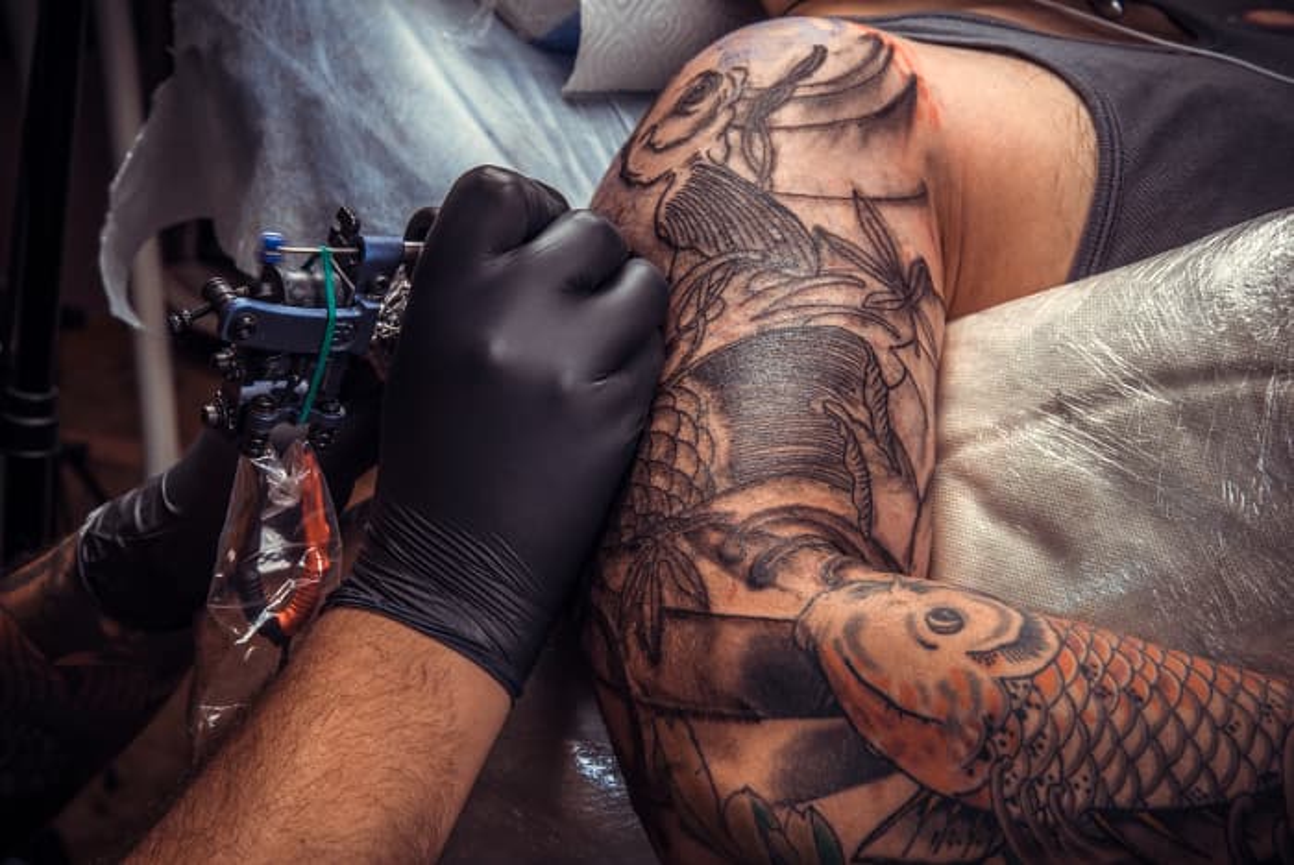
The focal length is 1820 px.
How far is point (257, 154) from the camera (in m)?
0.771
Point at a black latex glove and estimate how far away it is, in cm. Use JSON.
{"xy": [507, 420], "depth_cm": 56.1}
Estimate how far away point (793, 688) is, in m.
0.523
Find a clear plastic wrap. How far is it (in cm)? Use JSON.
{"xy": [261, 584], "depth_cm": 59.3}
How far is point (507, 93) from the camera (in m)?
0.787
